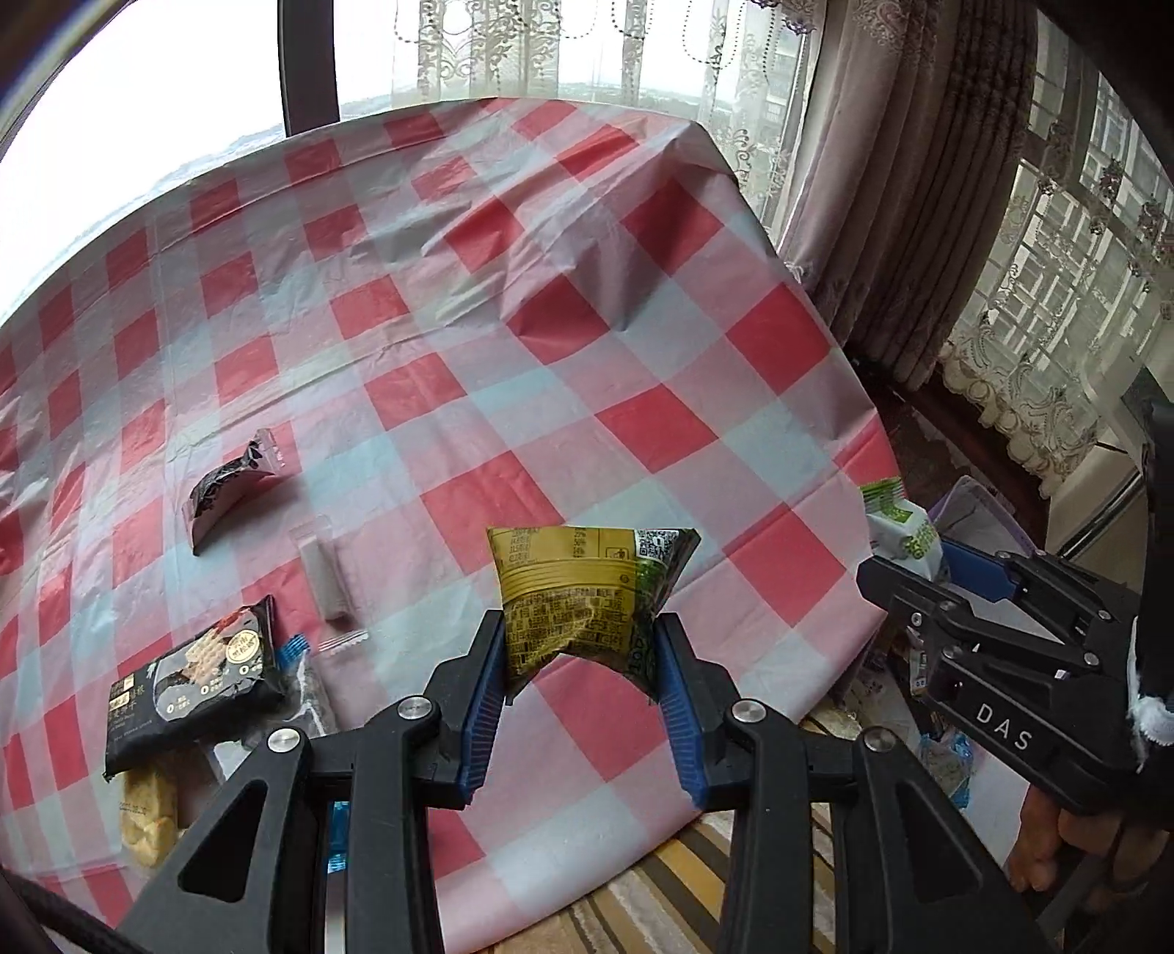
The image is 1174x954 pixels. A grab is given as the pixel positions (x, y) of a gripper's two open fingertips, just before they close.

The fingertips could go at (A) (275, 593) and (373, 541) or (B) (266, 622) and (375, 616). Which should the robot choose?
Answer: A

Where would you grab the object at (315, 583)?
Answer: [[296, 594], [358, 559]]

